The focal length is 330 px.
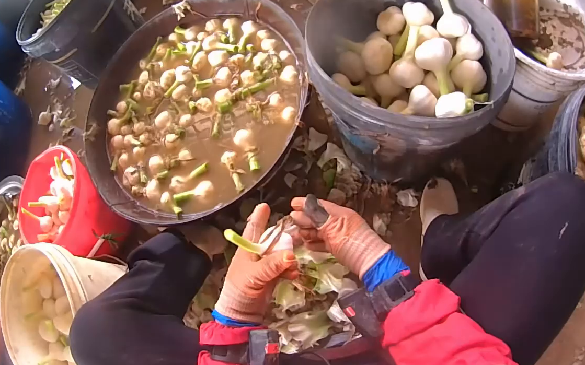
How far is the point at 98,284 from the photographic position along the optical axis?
1.562ft

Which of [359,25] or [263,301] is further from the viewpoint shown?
[359,25]

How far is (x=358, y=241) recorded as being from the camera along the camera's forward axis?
0.405 m

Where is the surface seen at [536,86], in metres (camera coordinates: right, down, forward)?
(0.471, -0.166, 0.472)

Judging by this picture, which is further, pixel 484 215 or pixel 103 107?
pixel 103 107

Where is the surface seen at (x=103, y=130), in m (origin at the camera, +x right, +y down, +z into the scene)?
(-0.519, -0.129, 0.774)

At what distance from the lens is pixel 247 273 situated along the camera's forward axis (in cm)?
38.0

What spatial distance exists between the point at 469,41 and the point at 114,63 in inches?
34.69

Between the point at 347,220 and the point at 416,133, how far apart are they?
14.5 centimetres

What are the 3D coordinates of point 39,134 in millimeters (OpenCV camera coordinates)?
(-1089, -166, 1075)

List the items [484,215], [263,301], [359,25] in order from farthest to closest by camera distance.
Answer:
[359,25] > [263,301] > [484,215]

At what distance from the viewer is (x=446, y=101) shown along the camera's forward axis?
45.2cm

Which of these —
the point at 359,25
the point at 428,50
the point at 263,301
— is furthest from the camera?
the point at 359,25

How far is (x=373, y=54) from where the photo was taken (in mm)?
497

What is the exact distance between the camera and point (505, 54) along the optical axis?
39.5 cm

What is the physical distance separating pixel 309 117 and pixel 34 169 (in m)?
0.758

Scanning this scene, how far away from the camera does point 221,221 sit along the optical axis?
2.505 ft

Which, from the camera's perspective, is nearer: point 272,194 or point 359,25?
point 359,25

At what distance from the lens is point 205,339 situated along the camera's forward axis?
14.14 inches

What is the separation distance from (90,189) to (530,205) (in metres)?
0.816

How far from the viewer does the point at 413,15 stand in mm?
474

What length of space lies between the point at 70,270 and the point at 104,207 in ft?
1.017

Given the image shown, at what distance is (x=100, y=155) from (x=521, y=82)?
98.8cm
